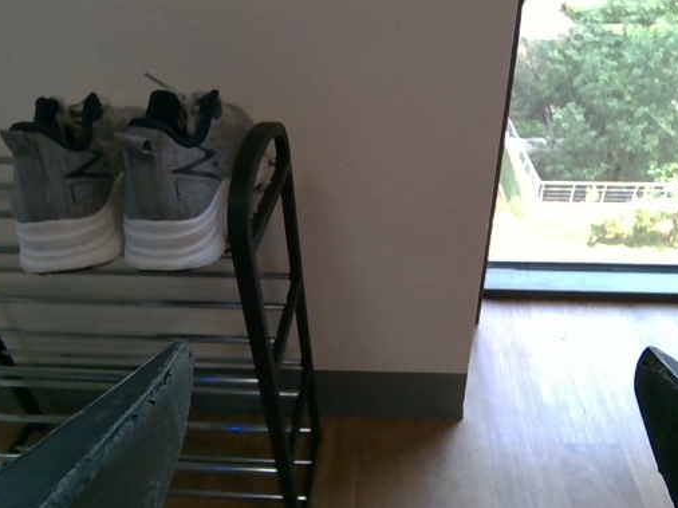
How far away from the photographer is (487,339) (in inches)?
42.41

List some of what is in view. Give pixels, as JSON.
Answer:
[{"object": "bright window", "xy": [653, 87]}]

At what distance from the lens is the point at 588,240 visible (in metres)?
1.161

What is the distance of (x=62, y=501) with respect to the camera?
66 millimetres

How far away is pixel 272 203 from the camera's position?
0.536 meters

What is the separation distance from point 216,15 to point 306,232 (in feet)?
0.882

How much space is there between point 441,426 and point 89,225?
0.679 metres

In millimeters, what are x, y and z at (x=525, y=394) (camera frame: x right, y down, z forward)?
(341, 257, 958)

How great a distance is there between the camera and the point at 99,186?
0.444 meters

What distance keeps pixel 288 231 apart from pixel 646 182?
2.709ft

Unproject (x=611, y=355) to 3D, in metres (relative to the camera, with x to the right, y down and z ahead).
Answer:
(0.540, 0.202, 1.027)

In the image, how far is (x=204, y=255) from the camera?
17.08 inches

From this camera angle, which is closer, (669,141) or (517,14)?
(517,14)

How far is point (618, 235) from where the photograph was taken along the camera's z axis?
1147 mm

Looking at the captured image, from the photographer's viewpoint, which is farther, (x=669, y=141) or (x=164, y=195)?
(x=669, y=141)

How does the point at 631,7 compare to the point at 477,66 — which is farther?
the point at 631,7

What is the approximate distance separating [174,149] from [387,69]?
10.25 inches

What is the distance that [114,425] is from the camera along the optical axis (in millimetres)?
76
